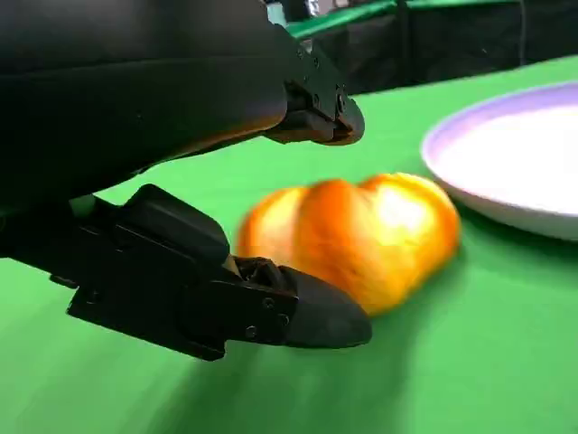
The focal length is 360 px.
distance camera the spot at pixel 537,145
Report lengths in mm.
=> 237 millimeters.
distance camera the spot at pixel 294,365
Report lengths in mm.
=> 134 millimeters.
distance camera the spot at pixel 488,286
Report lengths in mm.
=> 143 millimeters.
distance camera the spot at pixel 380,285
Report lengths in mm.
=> 129 millimeters.
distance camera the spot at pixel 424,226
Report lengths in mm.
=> 144 millimeters.
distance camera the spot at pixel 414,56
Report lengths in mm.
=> 867 millimeters.
